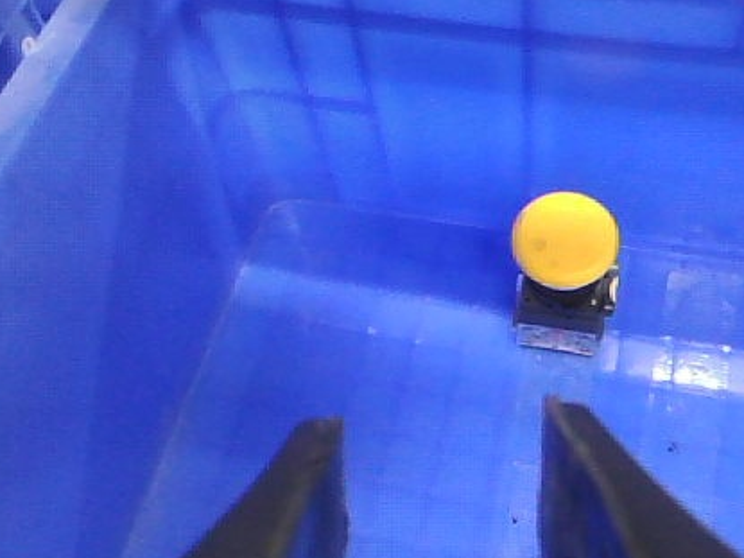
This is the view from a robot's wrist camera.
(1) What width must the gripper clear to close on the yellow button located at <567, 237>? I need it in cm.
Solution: 3.7 cm
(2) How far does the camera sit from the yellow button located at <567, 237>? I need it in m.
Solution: 0.308 m
